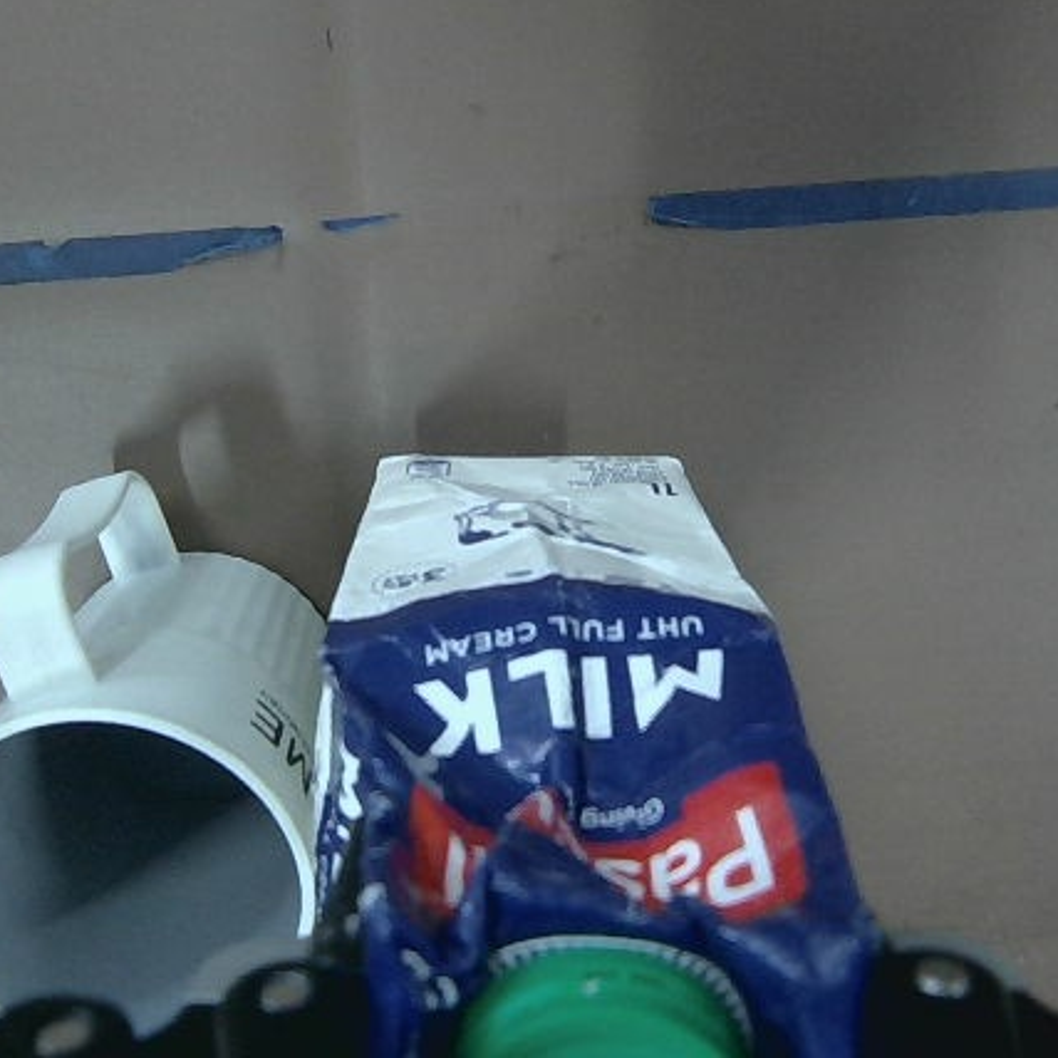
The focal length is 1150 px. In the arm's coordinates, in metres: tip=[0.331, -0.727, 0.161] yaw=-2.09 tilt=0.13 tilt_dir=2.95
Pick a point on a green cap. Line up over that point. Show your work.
Green cap: at (593, 1017)
Where the gripper would land: (516, 551)
Gap right in the image ≈ -0.003 m
Gap up in the image ≈ 0.011 m (measured parallel to the ground, though from here the point appears below the landing spot)
Image right, in the arm's axes = (cos(yaw), sin(yaw)) = (cos(-2.09), sin(-2.09)) = (-0.496, -0.868)
Image up, in the arm's axes = (-sin(yaw), cos(yaw)) = (0.868, -0.496)
Move = gap right × image right + gap up × image up = -0.003 × (-0.496, -0.868) + 0.011 × (0.868, -0.496) = (0.011, -0.003) m
New position = tip + move = (0.331, -0.727) + (0.011, -0.003) = (0.342, -0.730) m
Length of the move = √(0.011² + (-0.003)²) = 0.011 m
Already lined up (within 0.02 m)? 0.011 < 0.02, so yes
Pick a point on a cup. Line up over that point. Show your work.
Cup: at (127, 821)
Where the gripper would land: (516, 551)
Gap right in the image ≈ -0.105 m
Gap up in the image ≈ -0.065 m
Image right, in the arm's axes = (cos(yaw), sin(yaw)) = (cos(-2.09), sin(-2.09)) = (-0.496, -0.868)
Image up, in the arm's axes = (-sin(yaw), cos(yaw)) = (0.868, -0.496)
Move = gap right × image right + gap up × image up = -0.105 × (-0.496, -0.868) + (-0.065) × (0.868, -0.496) = (-0.004, 0.123) m
New position = tip + move = (0.331, -0.727) + (-0.004, 0.123) = (0.327, -0.604) m
Length of the move = √((-0.004)² + 0.123²) = 0.123 m
Already lined up (within 0.02 m)? 0.123 ≥ 0.02, so no
